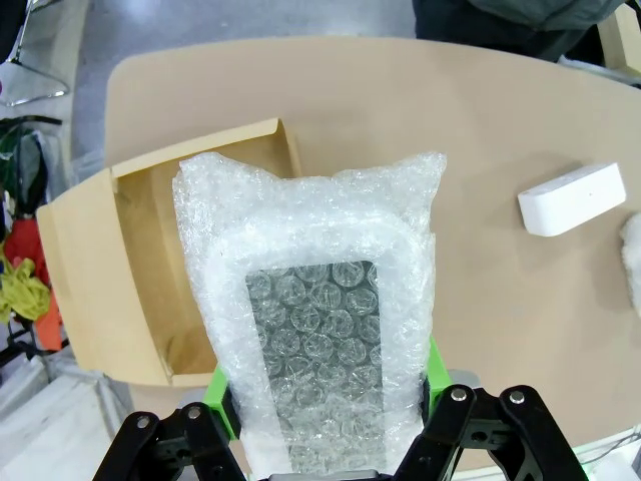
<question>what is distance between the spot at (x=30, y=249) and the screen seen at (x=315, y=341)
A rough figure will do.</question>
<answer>1582 millimeters</answer>
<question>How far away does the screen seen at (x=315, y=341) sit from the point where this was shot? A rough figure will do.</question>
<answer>108 millimeters</answer>
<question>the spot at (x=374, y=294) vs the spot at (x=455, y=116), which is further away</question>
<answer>the spot at (x=455, y=116)</answer>
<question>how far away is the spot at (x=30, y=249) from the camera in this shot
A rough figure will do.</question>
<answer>1144 millimeters</answer>
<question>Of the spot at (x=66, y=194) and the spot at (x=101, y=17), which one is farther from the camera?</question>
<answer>the spot at (x=101, y=17)</answer>
